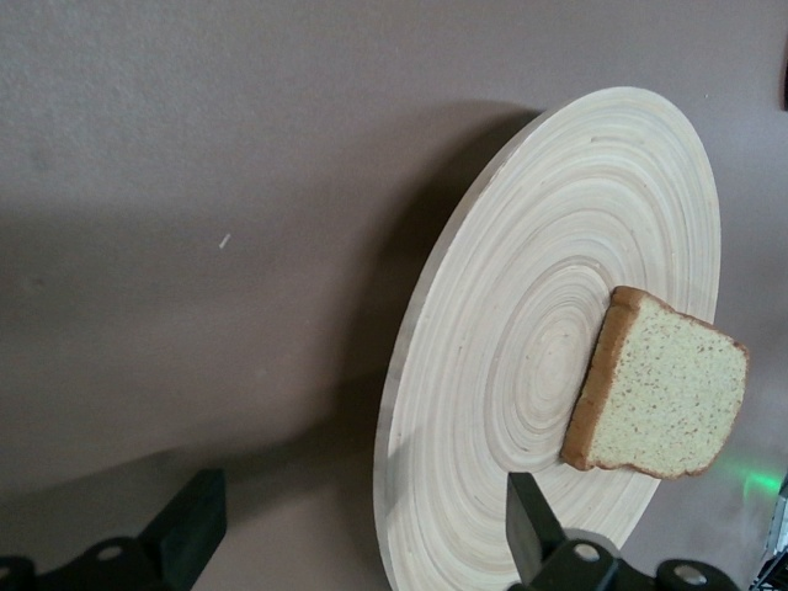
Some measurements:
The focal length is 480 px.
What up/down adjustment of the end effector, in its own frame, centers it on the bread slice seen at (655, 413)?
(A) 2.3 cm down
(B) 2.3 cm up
(A)
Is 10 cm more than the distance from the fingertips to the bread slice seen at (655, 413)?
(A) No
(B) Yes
(A)
